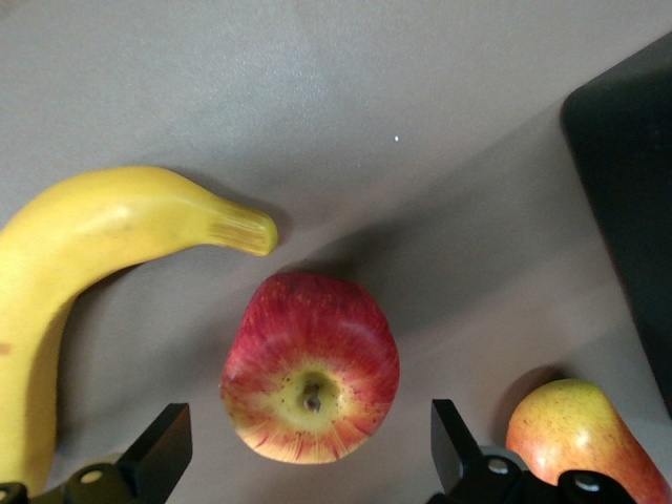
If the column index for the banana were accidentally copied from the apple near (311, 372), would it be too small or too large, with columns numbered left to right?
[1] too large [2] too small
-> 1
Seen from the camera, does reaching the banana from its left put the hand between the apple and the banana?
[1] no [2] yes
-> 1
